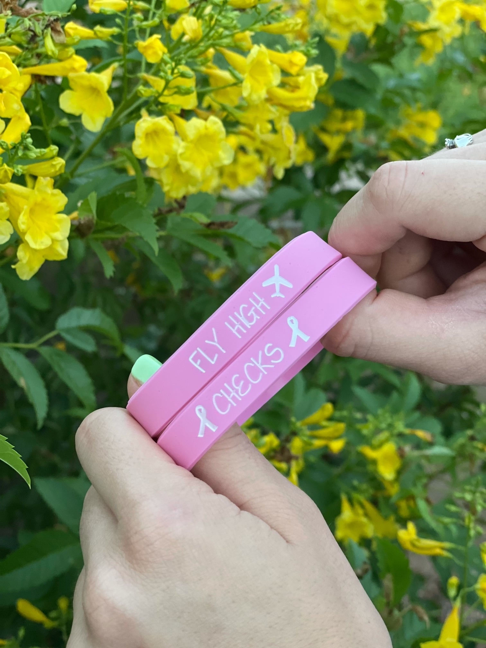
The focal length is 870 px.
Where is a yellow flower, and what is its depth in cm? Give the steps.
Pixel: (89, 98)
Endpoints: (85, 128), (93, 72)
Size in the image = √((93 - 85)² + (128 - 72)²) = 57 px
True size ≈ 3.2 cm
Distance from the camera = focal length · true size / size in the image = 870 · 3.2 / 57 = 48.8 cm
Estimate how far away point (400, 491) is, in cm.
69.6
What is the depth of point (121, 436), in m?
0.405
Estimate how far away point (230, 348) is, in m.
0.405
